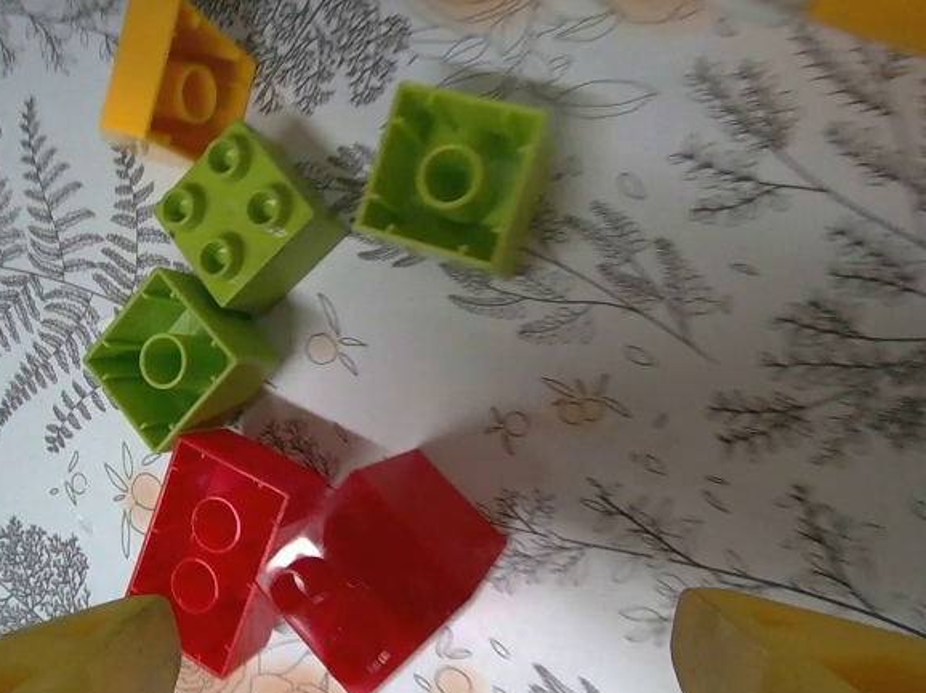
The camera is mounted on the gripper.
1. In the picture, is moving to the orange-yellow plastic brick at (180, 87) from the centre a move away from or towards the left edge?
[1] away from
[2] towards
2
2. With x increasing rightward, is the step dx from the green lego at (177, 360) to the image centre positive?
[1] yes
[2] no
1
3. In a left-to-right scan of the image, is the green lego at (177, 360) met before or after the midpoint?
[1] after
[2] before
2
